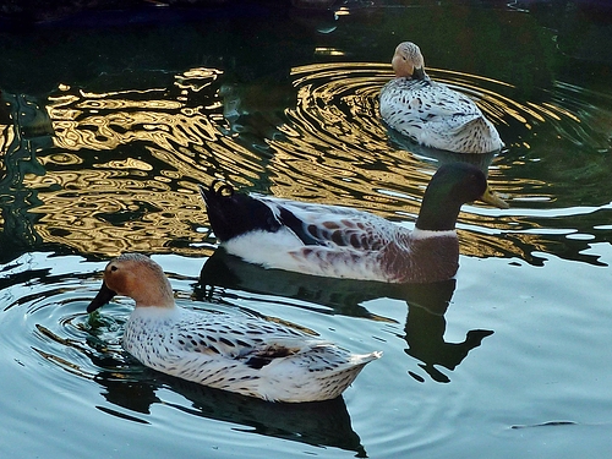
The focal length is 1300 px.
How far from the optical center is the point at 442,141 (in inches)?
382

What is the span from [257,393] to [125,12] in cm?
773

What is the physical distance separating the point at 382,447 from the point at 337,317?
143cm

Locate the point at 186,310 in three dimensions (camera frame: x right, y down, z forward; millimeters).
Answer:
(-571, 387, 6258)

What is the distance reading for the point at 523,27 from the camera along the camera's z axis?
13.3 metres

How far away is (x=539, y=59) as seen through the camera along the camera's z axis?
12096 mm

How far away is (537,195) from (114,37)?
16.9 feet

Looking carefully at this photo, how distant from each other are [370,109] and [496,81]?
1481 millimetres

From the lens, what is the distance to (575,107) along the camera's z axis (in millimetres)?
10623

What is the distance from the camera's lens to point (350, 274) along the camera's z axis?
24.3ft

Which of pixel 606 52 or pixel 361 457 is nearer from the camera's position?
pixel 361 457

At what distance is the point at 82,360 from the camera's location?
6049mm

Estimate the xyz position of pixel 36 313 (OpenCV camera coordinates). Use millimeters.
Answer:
(-1322, 414, 6439)

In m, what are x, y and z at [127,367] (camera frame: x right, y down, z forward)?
(-0.83, 0.64, 6.07)

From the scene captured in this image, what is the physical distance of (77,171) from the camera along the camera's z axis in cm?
859

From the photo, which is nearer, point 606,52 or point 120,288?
point 120,288

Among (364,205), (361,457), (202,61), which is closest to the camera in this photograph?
(361,457)

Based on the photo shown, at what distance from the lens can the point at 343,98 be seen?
1067cm

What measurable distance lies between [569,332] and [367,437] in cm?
161

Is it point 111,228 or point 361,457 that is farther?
point 111,228

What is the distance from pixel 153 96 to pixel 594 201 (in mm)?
3719

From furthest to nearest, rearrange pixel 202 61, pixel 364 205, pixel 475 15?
1. pixel 475 15
2. pixel 202 61
3. pixel 364 205

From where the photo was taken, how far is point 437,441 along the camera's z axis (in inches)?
216
